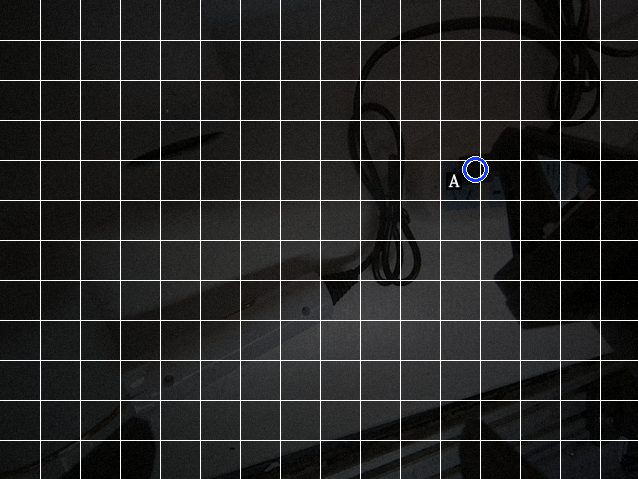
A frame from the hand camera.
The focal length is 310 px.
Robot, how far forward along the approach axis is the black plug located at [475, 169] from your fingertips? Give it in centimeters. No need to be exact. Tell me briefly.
Looks like 16 cm.
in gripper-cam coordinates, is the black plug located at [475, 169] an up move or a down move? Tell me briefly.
Up, toward the black plug located at [475, 169].
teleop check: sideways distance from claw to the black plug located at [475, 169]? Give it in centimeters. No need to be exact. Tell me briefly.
My estimate is 12 cm to the right.
